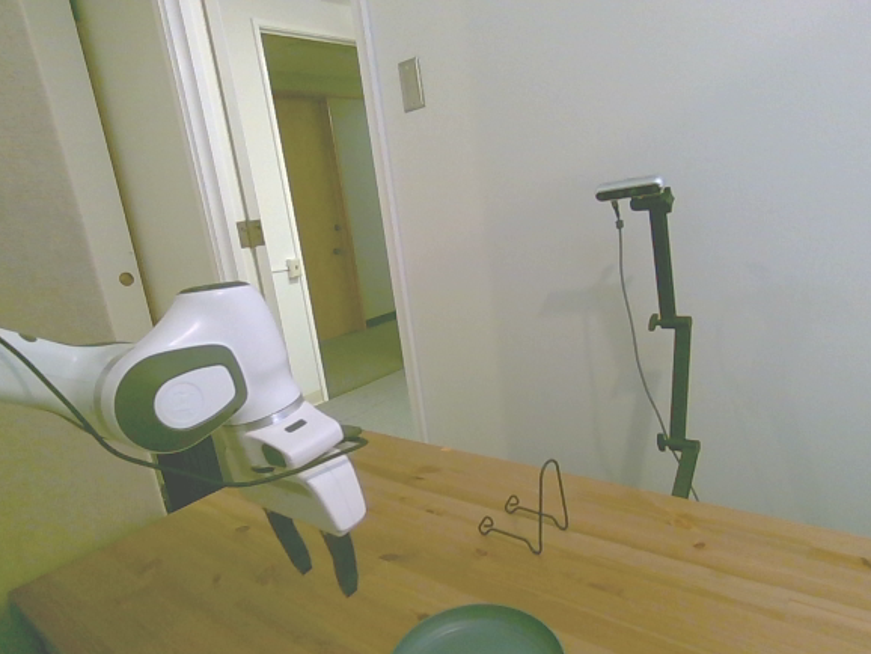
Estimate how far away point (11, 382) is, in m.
0.503
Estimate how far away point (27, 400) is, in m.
0.518
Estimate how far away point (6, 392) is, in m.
0.503
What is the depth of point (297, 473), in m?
0.551
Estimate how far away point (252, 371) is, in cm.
55.1
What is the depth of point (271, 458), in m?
0.558
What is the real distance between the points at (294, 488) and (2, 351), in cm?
27.7
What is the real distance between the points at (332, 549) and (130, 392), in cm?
25.2
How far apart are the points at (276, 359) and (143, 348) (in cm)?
11.6
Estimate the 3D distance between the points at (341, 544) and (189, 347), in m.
0.251
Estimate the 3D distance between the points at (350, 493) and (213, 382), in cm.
16.4
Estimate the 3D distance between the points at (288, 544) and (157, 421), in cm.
26.1
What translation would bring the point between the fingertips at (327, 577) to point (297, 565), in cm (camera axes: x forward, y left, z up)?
1.8, 3.8, 0.7
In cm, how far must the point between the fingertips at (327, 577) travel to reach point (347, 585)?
5.1
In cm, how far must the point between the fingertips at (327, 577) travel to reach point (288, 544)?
5.9
